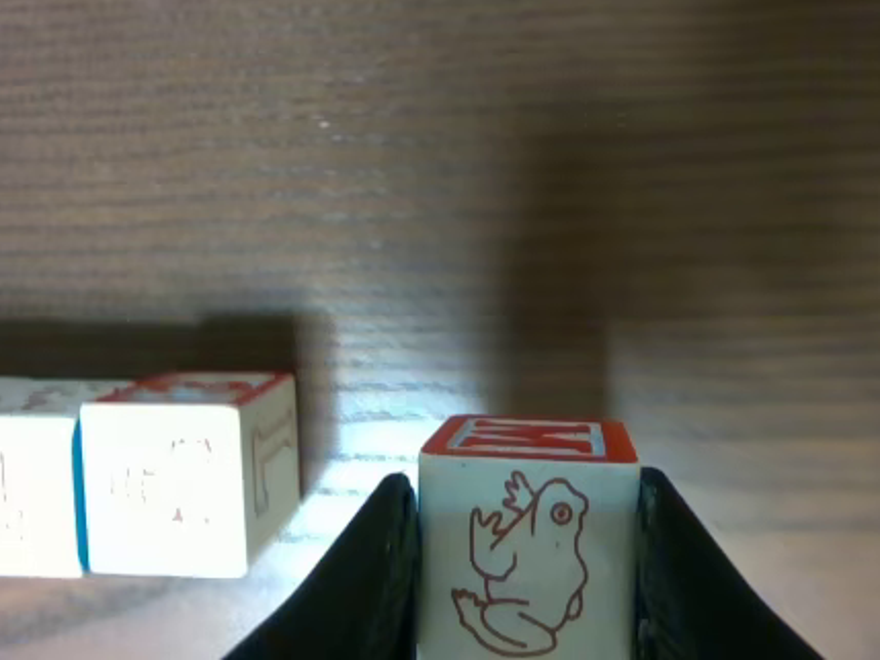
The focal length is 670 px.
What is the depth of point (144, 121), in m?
0.141
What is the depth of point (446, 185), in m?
0.139
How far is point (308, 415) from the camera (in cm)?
14.4
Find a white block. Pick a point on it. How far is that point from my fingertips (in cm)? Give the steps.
Where the fingertips would meet: at (513, 532), depth ~ 9.5 cm
White block: at (528, 482), depth ~ 8.3 cm
Ahead = object depth - fingertip depth = 8.3 - 9.5 = -1.2 cm
Right of the fingertips ~ 0.2 cm
Down from the fingertips ~ -1.1 cm
Distance = sqrt(ahead**2 + right**2 + down**2) = sqrt((-1.2)**2 + 0.2**2 + (-1.1)**2) = 1.6 cm
